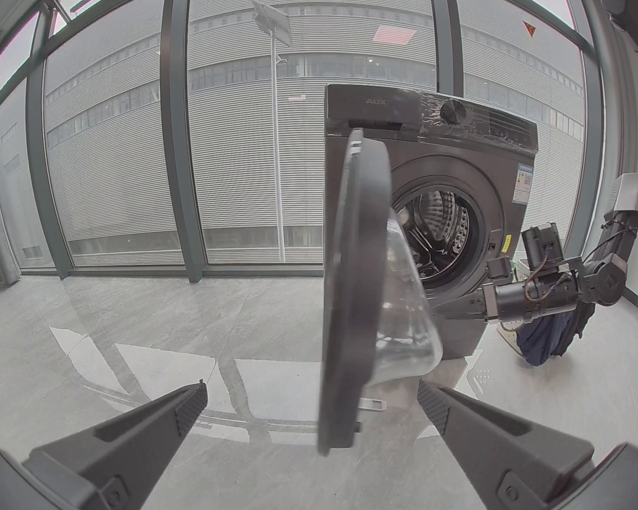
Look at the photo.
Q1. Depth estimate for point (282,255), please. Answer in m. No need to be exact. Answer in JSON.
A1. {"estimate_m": 1.40}

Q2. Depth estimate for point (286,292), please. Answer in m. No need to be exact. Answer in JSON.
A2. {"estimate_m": 1.21}

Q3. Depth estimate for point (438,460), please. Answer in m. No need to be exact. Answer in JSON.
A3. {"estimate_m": 0.42}

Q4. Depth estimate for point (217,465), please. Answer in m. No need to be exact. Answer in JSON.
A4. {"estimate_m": 0.41}

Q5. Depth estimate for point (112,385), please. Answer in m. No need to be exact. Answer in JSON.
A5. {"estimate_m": 0.56}

